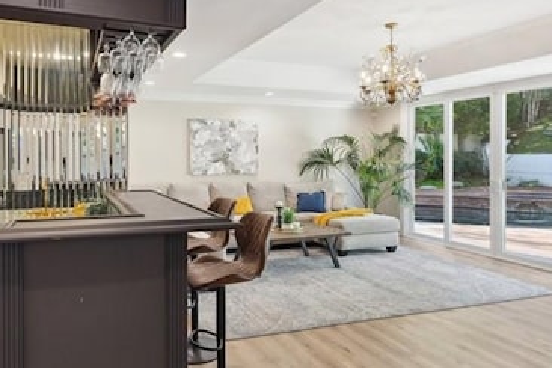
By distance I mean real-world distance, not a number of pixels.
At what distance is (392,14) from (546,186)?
3075 mm

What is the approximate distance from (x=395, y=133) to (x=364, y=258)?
2620mm

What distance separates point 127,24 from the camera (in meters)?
1.75

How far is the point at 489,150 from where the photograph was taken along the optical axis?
613cm

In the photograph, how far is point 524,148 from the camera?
5.78m

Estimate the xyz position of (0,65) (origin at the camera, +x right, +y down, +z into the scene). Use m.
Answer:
(-2.11, -0.91, 2.89)

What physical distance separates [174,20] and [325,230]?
3.98 m

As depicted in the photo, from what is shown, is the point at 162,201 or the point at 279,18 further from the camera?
the point at 279,18

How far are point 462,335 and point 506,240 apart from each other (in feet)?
10.2

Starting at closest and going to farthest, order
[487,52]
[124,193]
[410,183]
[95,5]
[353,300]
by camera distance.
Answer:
[95,5], [124,193], [353,300], [487,52], [410,183]

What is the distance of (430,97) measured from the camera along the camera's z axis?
6867 mm

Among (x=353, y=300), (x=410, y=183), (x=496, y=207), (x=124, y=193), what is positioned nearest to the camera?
(x=124, y=193)

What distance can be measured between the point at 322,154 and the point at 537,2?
12.8 ft

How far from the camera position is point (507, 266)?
5.68 meters

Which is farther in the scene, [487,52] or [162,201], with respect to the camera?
[487,52]

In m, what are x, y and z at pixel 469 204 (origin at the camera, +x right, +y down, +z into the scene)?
(2.73, 0.27, 6.51)

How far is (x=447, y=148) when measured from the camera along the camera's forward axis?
22.1 ft

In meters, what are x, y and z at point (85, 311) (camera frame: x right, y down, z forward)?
(-0.74, 0.49, 1.54)

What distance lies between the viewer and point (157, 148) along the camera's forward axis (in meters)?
6.41

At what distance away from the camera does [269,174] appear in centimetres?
726

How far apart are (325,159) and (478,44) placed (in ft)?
9.82

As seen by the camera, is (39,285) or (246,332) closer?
(39,285)

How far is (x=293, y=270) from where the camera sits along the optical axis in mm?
5000
